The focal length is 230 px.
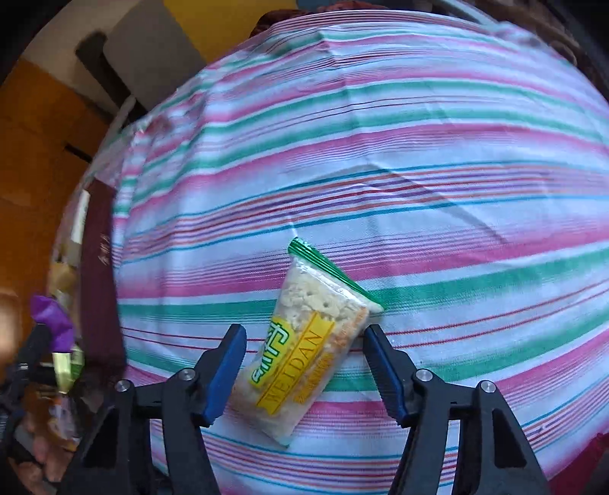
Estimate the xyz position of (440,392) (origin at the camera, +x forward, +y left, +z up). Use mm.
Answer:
(63, -49, -45)

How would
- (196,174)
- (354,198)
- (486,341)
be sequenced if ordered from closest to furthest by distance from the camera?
(486,341) → (354,198) → (196,174)

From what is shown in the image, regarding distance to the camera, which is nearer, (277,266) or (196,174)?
(277,266)

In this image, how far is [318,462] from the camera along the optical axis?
0.350 feet

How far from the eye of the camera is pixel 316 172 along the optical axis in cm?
15.6

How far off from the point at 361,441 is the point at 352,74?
29.6 cm

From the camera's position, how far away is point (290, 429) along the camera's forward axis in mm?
108

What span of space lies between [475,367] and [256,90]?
0.313 meters

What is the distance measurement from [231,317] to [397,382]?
11.3 cm

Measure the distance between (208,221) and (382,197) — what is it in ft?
0.434

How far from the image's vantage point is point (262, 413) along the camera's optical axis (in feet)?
0.350

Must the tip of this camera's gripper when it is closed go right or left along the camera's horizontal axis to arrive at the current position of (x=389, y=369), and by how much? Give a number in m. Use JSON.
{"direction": "right", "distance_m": 0.033}

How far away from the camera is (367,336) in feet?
0.349

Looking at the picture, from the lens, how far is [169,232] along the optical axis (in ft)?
0.603

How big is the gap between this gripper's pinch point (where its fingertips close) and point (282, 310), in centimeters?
2.6

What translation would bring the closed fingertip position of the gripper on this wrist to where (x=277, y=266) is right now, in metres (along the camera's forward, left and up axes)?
(0.018, 0.017, 0.036)

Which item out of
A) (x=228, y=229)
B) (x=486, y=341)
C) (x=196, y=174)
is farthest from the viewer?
(x=196, y=174)

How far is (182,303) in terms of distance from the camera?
0.165 metres

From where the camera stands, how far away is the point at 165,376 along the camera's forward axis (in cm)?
15.6

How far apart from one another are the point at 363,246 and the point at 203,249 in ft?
0.390

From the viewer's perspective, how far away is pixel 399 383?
0.072m

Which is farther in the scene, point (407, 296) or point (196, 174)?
point (196, 174)

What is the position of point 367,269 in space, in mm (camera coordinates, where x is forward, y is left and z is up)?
(130, -36, -2)

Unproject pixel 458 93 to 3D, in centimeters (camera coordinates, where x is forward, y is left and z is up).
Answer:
(13.0, -13.9, 15.3)

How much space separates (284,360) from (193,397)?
49mm

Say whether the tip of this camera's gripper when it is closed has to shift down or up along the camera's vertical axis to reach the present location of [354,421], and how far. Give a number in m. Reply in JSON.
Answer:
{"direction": "down", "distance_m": 0.052}

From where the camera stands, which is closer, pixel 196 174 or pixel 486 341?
pixel 486 341
